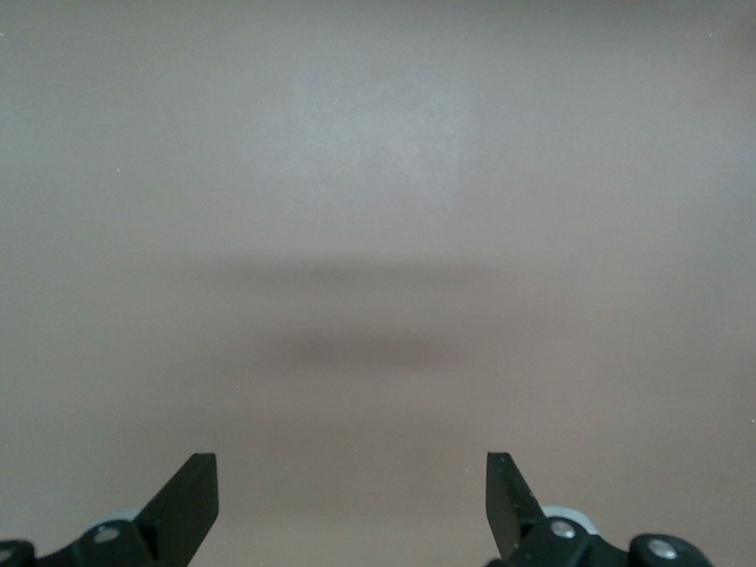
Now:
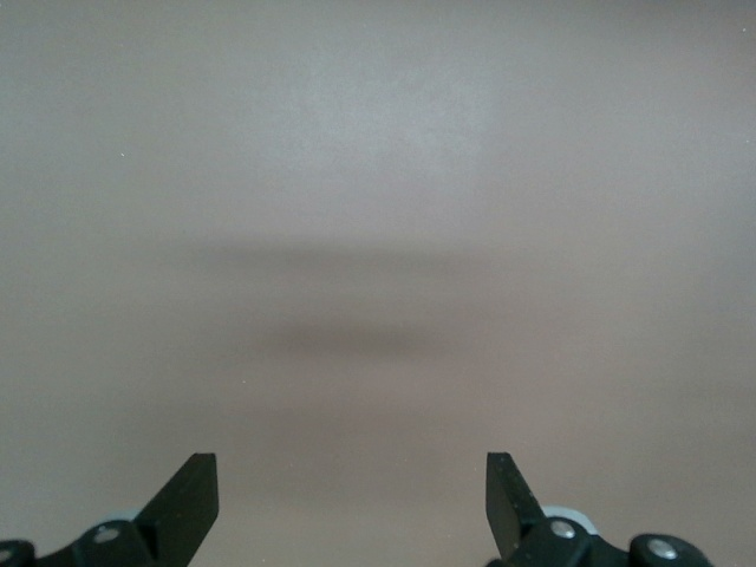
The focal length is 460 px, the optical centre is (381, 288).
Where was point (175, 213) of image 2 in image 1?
[169, 224]
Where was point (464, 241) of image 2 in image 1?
[448, 245]
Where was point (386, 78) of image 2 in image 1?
[367, 90]
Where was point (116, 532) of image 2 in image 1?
on the gripper
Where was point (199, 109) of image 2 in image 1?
[189, 125]
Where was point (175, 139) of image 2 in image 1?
[167, 155]
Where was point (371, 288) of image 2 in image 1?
[359, 293]
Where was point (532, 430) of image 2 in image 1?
[523, 430]
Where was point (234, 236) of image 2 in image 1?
[225, 246]
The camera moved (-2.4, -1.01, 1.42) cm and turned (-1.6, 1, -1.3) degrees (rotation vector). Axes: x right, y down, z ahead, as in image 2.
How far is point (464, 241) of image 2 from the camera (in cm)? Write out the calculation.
Match in image 1: (448, 245)
Lens distortion: small
Corrected for the turn = (448, 245) rotated by (1.6, -1, 1.3) degrees = (441, 234)
Shift in x = 441 − 464 = -23 px
Pixels from centre = 441 − 381 = 60 px
Depth = (focal length × move right − pixels from centre × move ahead) ÷ shift = (460 × (-2.4) − 60 × 1.42) ÷ (-23) = (-1104 − 85.2) ÷ (-23) = -1189.2 ÷ (-23) = 51.7 cm
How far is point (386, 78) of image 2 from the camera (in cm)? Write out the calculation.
Match in image 1: (367, 90)
Lens distortion: small
Corrected for the turn = (367, 90) rotated by (1.6, -1, 1.3) degrees = (363, 74)
Shift in x = 363 − 386 = -23 px
Pixels from centre = 363 − 381 = -18 px
Depth = (focal length × move right − pixels from centre × move ahead) ÷ shift = (460 × (-2.4) − (-18) × 1.42) ÷ (-23) = (-1104 − (-25.56)) ÷ (-23) = -1078.44 ÷ (-23) = 46.9 cm
